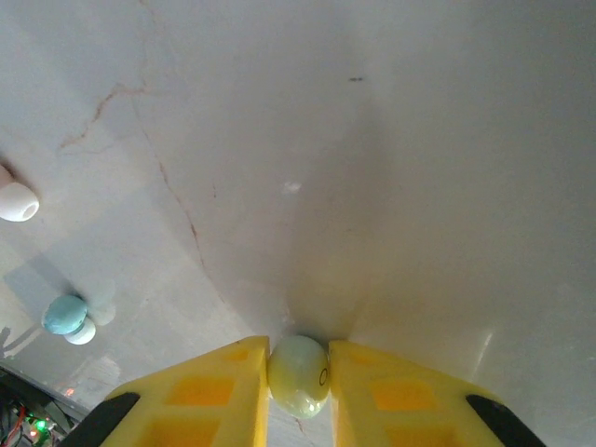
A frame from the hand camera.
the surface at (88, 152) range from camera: 3.6 inches
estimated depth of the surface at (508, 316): 2.4 inches
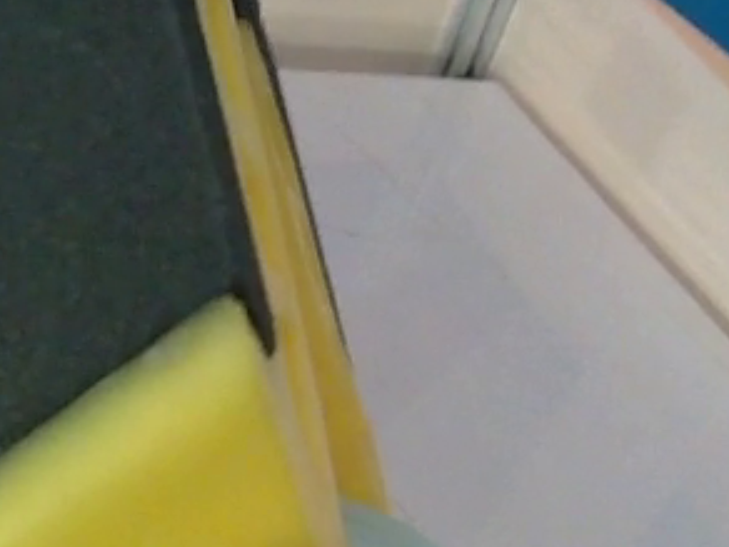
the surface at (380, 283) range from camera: 23.0 inches
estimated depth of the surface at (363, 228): 24.6 inches
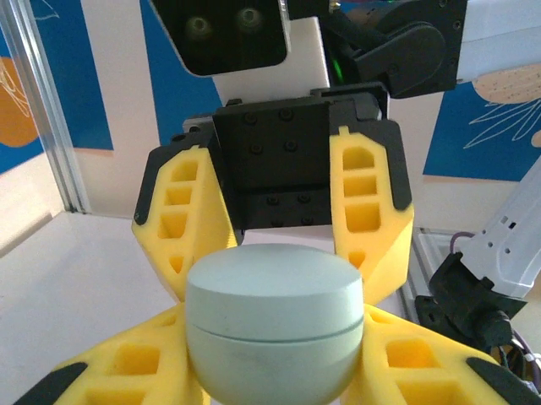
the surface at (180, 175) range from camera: 5.2 inches
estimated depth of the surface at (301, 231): 27.4 inches
